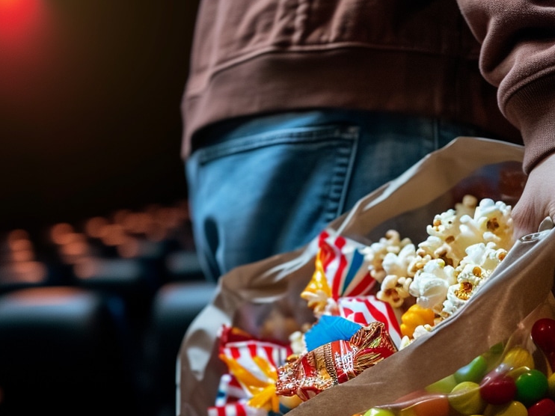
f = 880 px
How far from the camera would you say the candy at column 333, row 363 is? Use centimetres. 67.5
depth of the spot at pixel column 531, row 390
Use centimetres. 60.7
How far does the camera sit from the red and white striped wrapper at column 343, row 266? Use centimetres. 75.4
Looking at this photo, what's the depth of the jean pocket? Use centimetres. 80.7
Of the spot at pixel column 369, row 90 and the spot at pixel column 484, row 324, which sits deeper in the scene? spot at pixel column 369, row 90
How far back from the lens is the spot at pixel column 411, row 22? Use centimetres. 75.9
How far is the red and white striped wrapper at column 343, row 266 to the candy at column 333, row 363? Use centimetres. 11.1
